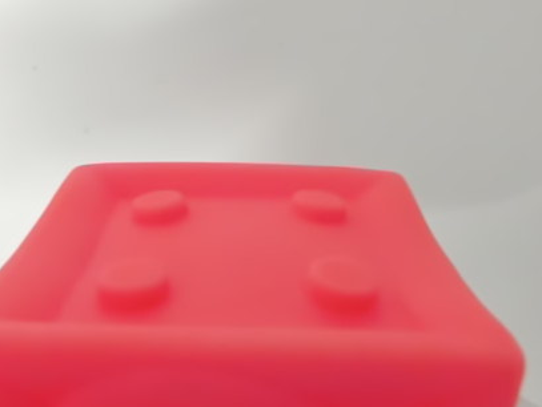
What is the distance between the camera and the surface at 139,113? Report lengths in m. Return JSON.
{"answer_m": 0.17}
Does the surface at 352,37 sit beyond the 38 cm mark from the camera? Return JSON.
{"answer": false}
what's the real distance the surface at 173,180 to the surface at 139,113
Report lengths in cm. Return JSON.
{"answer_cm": 8}
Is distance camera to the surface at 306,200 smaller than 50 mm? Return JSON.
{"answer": false}
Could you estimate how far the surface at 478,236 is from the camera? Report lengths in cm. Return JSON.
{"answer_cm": 19}
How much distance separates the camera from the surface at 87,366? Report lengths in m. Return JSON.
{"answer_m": 0.07}
